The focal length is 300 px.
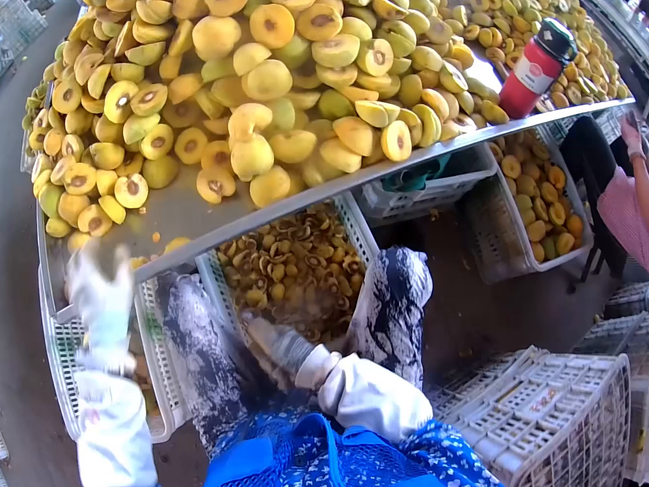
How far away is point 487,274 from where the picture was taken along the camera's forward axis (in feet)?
2.672

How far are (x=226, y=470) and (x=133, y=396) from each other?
138mm

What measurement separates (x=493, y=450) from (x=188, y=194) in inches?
26.94

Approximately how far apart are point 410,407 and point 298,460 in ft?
0.514

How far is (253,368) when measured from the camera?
1.550 ft

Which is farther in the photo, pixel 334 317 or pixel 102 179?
pixel 334 317

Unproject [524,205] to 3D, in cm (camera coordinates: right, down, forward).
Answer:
(53.3, -11.1, 66.2)

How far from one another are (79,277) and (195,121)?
0.349 metres

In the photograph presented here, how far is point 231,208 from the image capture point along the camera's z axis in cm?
49.9

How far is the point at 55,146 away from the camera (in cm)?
39.3

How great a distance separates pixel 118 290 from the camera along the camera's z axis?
0.284 meters

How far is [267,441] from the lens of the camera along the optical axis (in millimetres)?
256

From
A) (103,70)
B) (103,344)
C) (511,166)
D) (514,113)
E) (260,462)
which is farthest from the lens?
(511,166)

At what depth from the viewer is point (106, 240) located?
44.6 cm

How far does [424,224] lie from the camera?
0.911 meters

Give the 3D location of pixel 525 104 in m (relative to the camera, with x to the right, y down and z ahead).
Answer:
(0.451, -0.312, 0.495)

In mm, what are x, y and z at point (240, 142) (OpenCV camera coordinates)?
(-113, -143, 391)

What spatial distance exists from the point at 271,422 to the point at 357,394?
142 millimetres

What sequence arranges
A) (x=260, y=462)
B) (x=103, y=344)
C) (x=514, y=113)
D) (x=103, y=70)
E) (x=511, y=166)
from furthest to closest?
(x=511, y=166) → (x=514, y=113) → (x=103, y=70) → (x=103, y=344) → (x=260, y=462)

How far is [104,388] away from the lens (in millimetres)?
232

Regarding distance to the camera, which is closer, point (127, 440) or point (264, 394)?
point (127, 440)

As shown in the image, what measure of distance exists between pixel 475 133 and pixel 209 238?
0.492 meters

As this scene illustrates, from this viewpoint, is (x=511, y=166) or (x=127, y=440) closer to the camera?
(x=127, y=440)
